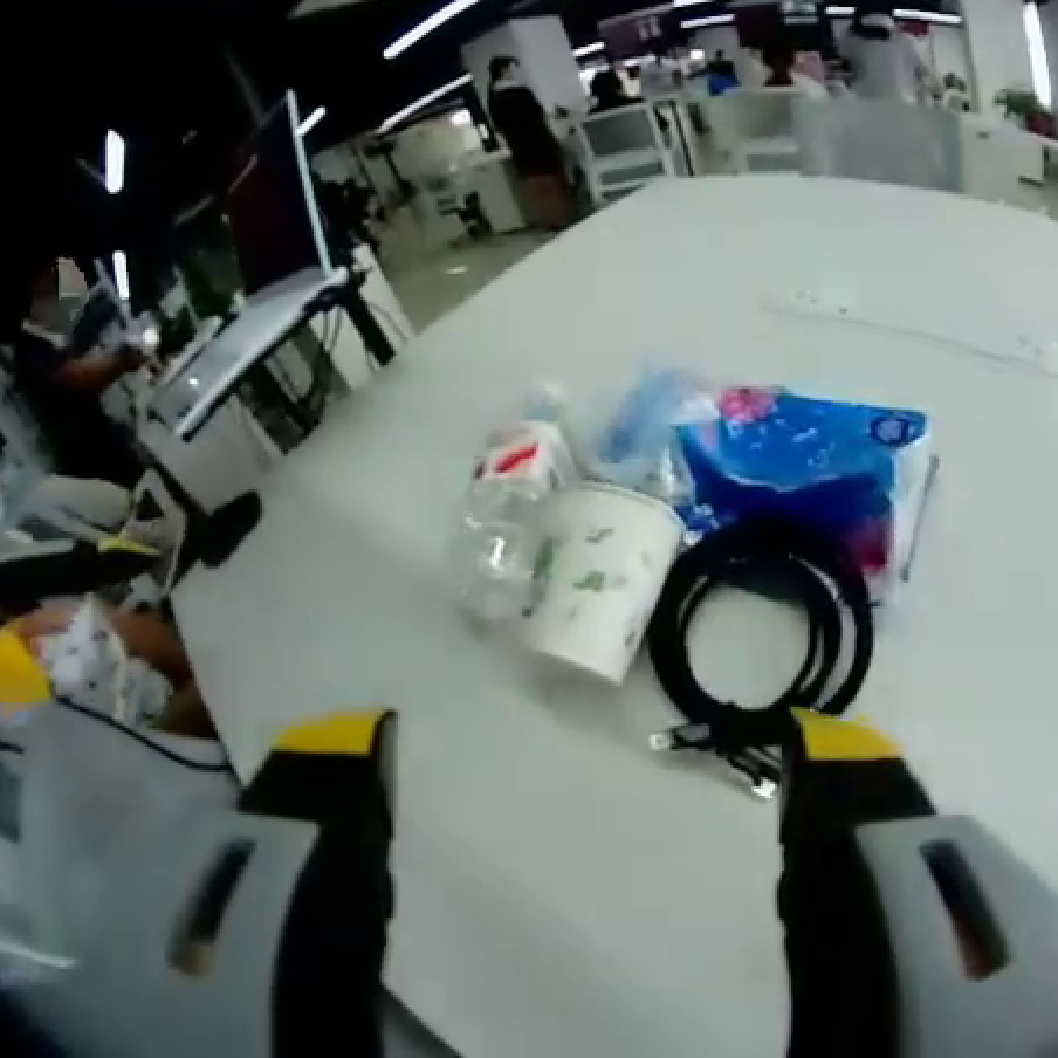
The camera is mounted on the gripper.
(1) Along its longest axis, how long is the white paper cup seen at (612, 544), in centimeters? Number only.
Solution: 8.2
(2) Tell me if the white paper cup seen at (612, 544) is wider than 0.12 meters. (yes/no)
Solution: No
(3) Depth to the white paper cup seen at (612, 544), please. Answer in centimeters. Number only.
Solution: 21.4
